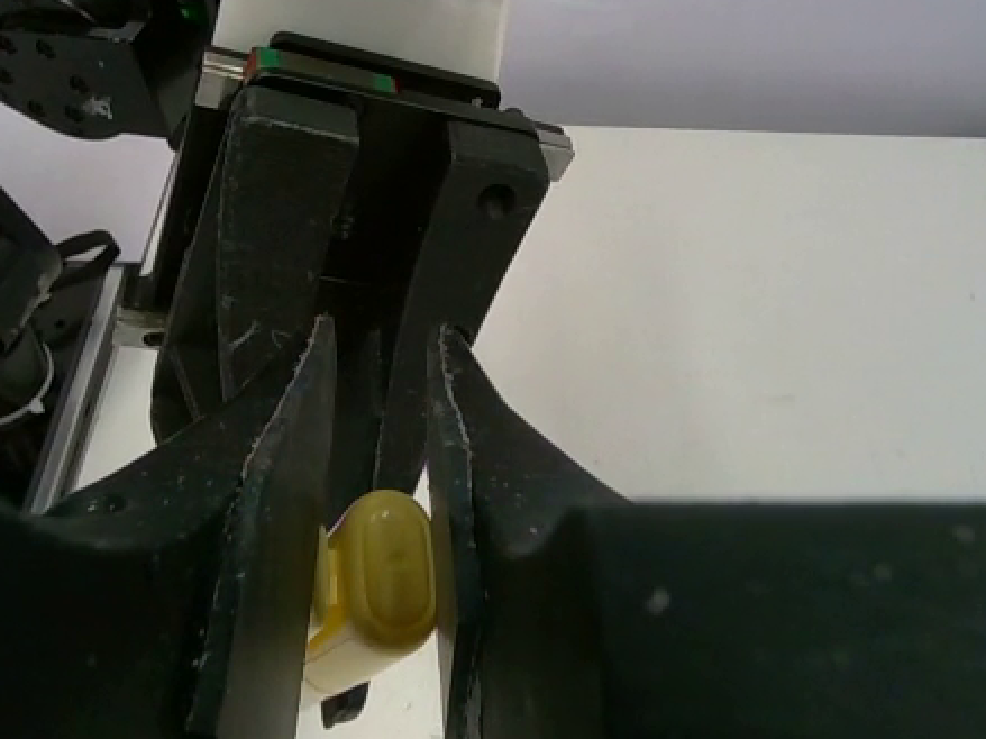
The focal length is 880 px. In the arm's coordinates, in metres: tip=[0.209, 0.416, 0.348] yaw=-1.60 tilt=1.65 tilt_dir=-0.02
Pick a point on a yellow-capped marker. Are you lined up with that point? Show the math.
Yellow-capped marker: at (376, 594)
Spot straight below the gripper: (381, 463)
Error right in the image ≈ 0.001 m
Error up in the image ≈ -0.044 m
Image right, in the arm's axes = (cos(yaw), sin(yaw)) = (cos(-1.60), sin(-1.60)) = (-0.029, -1.000)
Image up, in the arm's axes = (-sin(yaw), cos(yaw)) = (1.000, -0.029)
Move = error right × image right + error up × image up = 0.001 × (-0.029, -1.000) + (-0.044) × (1.000, -0.029) = (-0.044, 0.000) m
Target = tip + move = (0.209, 0.416) + (-0.044, 0.000) = (0.165, 0.416) m
Distance to move = √((-0.044)² + 0.000²) = 0.044 m
Lined up (within 0.02 m)? 0.044 ≥ 0.02, so no
